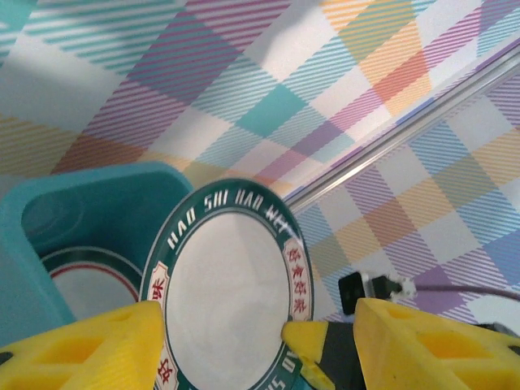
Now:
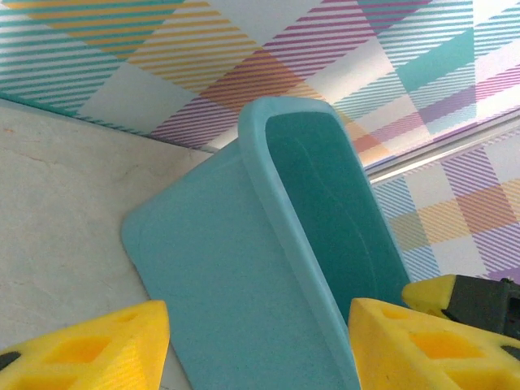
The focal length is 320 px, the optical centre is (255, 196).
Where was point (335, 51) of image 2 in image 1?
[159, 123]
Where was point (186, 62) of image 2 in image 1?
[13, 158]
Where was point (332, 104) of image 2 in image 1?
[193, 160]
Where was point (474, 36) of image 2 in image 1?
[288, 88]
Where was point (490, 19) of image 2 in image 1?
[291, 75]
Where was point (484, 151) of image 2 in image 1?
[377, 169]
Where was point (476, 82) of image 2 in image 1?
[327, 118]
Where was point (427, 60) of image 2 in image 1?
[260, 112]
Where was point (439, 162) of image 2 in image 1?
[343, 185]
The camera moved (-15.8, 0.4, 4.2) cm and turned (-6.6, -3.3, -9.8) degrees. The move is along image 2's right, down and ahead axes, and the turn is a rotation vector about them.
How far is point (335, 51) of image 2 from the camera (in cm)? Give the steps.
In image 1: (159, 123)
Lens distortion: small
With the camera's turn undone = (159, 123) rotated by (6.6, 3.3, 9.8) degrees = (193, 70)
Disparity in x = 193 - 335 = -142 px
Pixels from centre = 193 - 255 = -62 px
Depth = (focal length × move right - pixels from centre × move ahead) / disparity = (320 × (-15.8) - (-62) × 4.2) / (-142) = (-5056 - (-260.4)) / (-142) = -4795.6 / (-142) = 33.8 cm
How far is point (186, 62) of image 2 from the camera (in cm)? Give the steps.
In image 1: (13, 158)
Lens distortion: small
With the camera's turn undone = (13, 158) rotated by (6.6, 3.3, 9.8) degrees = (47, 83)
Disparity in x = 47 - 186 = -139 px
Pixels from centre = 47 - 255 = -208 px
Depth = (focal length × move right - pixels from centre × move ahead) / disparity = (320 × (-15.8) - (-208) × 4.2) / (-139) = (-5056 - (-873.6)) / (-139) = -4182.4 / (-139) = 30.1 cm
